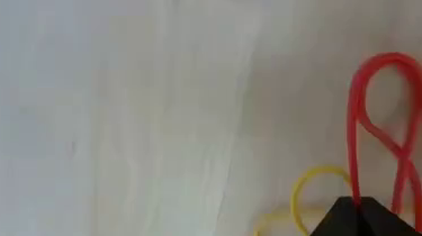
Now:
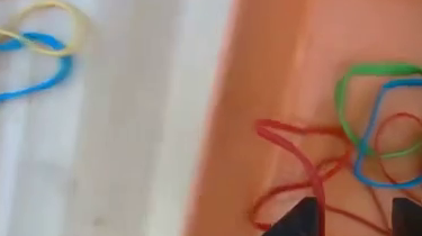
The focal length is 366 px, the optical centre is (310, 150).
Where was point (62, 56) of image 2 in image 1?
out of view
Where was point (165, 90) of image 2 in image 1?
out of view
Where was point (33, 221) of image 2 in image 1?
out of view
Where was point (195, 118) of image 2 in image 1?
out of view
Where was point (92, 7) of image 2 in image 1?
out of view
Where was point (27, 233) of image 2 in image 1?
out of view
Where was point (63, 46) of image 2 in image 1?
out of view
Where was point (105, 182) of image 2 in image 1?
out of view
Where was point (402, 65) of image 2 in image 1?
out of view
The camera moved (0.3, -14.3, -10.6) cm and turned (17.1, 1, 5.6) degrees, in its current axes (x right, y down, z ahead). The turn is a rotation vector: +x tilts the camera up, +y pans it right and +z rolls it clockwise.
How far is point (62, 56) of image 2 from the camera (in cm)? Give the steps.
Same point in image 1: out of view, so can't triangulate
Depth ≈ 20.4 cm
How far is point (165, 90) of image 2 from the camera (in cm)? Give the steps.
Same point in image 1: out of view, so can't triangulate
Depth ≈ 20.5 cm
